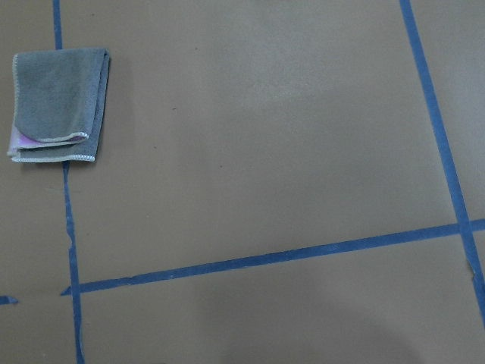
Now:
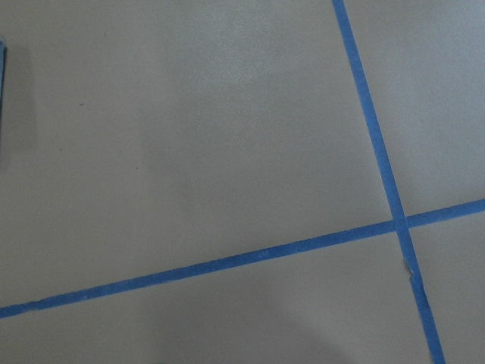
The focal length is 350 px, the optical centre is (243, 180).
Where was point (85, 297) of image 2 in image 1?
[172, 276]
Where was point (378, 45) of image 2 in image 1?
[447, 62]
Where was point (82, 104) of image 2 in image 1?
[174, 108]
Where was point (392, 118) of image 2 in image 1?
[459, 129]
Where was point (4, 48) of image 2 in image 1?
[109, 58]
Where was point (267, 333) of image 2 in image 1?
[335, 319]
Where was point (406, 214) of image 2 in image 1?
[471, 219]
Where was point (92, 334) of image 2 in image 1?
[177, 309]
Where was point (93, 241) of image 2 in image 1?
[181, 228]
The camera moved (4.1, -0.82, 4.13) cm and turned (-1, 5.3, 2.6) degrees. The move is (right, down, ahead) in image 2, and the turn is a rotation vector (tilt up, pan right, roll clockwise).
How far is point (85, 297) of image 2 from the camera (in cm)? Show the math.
In image 1: (172, 276)
Lens distortion: small
With the camera's turn undone = (172, 276) rotated by (1, -5.3, -2.6) degrees = (142, 275)
Shift in x = 142 - 85 = 57 px
Pixels from centre = 142 - 243 = -101 px
Depth = (focal length · move right - pixels from centre · move ahead) / shift = (350 · 4.1 - (-101) · 4.13) / 57 = (1435 - (-417.13)) / 57 = 1852.13 / 57 = 32.5 cm
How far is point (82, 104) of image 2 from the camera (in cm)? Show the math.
In image 1: (174, 108)
Lens distortion: small
With the camera's turn undone = (174, 108) rotated by (1, -5.3, -2.6) degrees = (136, 104)
Shift in x = 136 - 82 = 54 px
Pixels from centre = 136 - 243 = -107 px
Depth = (focal length · move right - pixels from centre · move ahead) / shift = (350 · 4.1 - (-107) · 4.13) / 54 = (1435 - (-441.91)) / 54 = 1876.91 / 54 = 34.8 cm
